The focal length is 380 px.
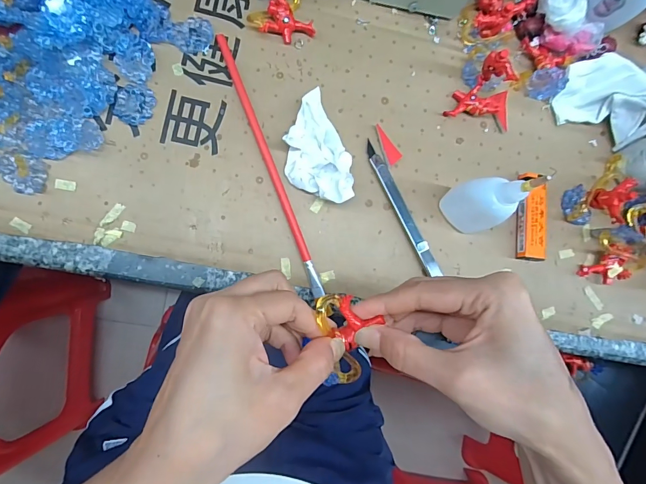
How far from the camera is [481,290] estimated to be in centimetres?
19.6

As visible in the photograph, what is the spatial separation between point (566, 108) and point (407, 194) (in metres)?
0.192

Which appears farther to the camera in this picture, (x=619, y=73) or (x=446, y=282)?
(x=619, y=73)

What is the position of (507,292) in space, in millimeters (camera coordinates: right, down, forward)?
(88, 24, 192)

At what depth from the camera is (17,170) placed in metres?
0.272

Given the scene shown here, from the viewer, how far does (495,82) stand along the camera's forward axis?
37.8cm

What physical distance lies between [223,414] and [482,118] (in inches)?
13.93

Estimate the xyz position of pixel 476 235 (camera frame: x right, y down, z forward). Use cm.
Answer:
(14.0, -0.6, 36.5)

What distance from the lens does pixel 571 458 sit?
0.188m

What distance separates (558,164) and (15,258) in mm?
502

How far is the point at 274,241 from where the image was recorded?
0.323 m

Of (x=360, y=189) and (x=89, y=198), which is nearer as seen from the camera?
(x=89, y=198)

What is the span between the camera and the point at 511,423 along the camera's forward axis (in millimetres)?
183

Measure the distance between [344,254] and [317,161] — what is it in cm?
8.5

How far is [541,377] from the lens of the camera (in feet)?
0.608

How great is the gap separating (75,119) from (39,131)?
0.029 m

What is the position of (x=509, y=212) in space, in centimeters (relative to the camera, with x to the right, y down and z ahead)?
(14.3, -2.3, 31.0)

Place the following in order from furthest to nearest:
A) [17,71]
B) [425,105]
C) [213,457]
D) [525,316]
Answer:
[425,105], [17,71], [525,316], [213,457]

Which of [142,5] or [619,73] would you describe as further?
[619,73]

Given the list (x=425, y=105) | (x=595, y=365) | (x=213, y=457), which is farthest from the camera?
(x=595, y=365)

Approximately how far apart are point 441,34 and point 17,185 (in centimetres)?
40.7

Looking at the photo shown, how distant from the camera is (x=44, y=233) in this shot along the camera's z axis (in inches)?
11.09

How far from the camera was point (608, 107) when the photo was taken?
15.62 inches
